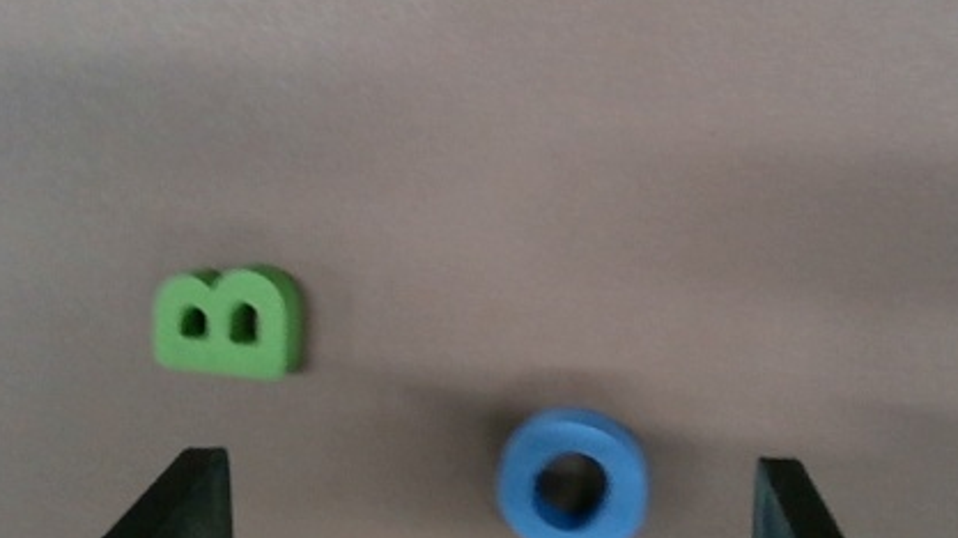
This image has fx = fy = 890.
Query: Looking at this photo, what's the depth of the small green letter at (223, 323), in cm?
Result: It's about 20.3 cm away.
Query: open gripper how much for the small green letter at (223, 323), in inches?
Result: The small green letter at (223, 323): about 0.9 in.
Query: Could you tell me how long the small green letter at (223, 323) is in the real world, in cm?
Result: Roughly 3.5 cm at its longest.
